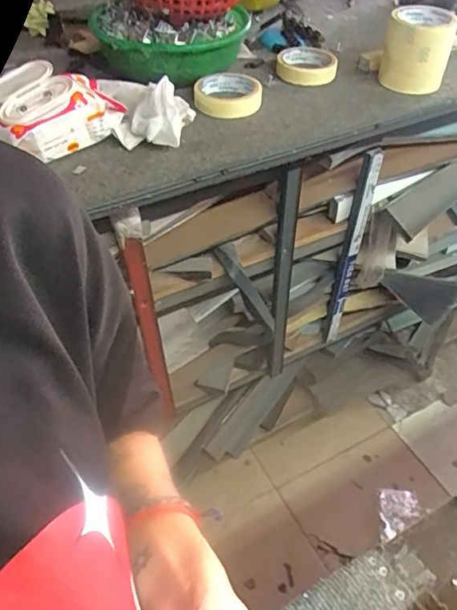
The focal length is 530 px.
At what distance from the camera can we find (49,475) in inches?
8.86

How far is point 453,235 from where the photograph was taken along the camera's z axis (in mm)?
1180

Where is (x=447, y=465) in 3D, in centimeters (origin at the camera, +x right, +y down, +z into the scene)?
(61.7, 45.1, 147.5)

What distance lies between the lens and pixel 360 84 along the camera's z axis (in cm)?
77.7

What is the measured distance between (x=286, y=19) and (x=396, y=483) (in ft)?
3.873

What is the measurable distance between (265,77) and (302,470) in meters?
1.080

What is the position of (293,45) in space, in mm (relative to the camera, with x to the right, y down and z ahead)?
(102, -409, 818)

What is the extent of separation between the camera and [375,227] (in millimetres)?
961

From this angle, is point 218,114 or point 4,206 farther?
point 218,114

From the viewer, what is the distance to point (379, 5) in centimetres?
99.4

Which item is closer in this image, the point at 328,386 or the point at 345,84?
the point at 345,84

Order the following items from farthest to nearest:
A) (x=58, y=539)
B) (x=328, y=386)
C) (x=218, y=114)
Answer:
(x=328, y=386), (x=218, y=114), (x=58, y=539)

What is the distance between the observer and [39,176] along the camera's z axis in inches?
9.87

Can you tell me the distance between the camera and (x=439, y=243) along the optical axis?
3.849ft

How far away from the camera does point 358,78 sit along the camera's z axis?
2.588ft

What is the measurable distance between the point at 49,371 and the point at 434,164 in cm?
89.3

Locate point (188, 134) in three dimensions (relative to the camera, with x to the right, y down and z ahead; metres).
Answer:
(-0.050, -0.213, 0.654)

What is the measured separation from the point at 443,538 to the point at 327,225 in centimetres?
59.6

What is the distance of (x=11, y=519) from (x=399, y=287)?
1.025 meters

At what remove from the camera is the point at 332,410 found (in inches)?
54.11

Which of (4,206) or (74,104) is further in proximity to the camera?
(74,104)

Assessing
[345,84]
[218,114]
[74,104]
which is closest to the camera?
[74,104]

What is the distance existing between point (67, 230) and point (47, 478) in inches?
4.38
